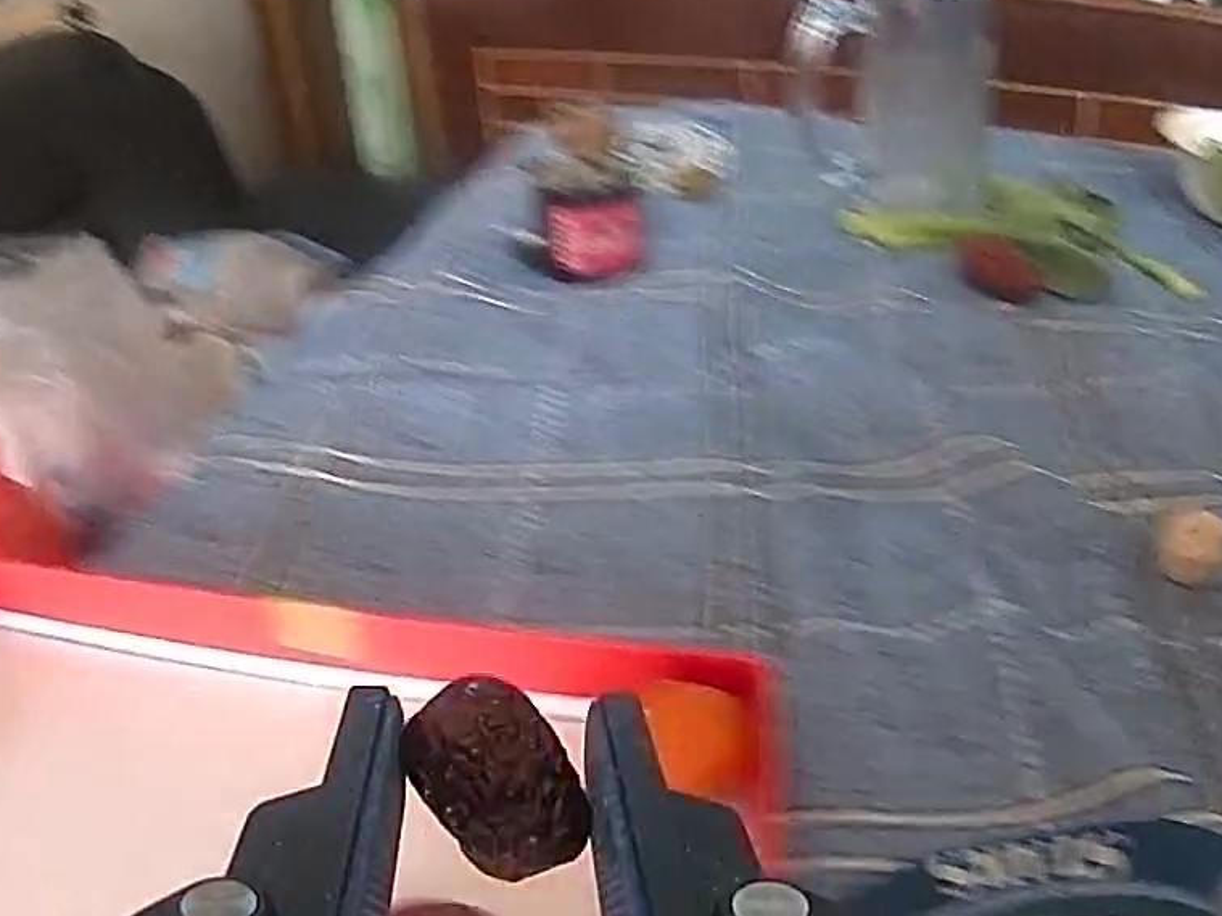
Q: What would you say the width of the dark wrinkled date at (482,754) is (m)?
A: 0.017
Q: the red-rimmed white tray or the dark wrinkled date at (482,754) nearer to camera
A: dark wrinkled date
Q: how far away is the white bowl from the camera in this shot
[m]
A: 0.522
